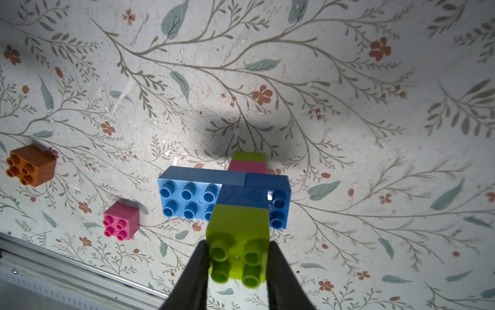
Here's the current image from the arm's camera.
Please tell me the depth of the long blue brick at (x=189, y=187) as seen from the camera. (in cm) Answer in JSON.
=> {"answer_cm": 12.3}
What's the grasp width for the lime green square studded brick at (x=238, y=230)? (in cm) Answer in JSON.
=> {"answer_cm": 3.0}
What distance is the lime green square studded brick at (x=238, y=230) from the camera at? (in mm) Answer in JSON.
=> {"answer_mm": 84}
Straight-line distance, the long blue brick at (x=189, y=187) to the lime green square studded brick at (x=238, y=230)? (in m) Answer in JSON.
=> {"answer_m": 0.054}
